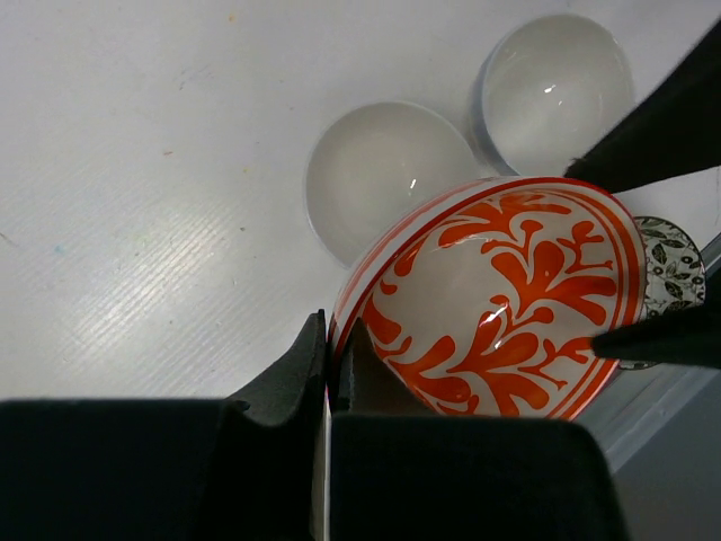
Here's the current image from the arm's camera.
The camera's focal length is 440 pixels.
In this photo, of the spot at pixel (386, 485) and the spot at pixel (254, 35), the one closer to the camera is the spot at pixel (386, 485).
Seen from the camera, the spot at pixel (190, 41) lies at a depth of 0.314 metres.
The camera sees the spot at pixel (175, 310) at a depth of 0.329 metres.
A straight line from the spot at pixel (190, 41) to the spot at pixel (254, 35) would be 0.045 metres long.
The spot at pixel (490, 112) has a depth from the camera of 0.336 metres.
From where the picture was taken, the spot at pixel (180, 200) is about 0.322 metres away.
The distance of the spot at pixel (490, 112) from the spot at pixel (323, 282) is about 0.183 metres.
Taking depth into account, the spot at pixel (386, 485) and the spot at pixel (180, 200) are 0.328 metres apart.
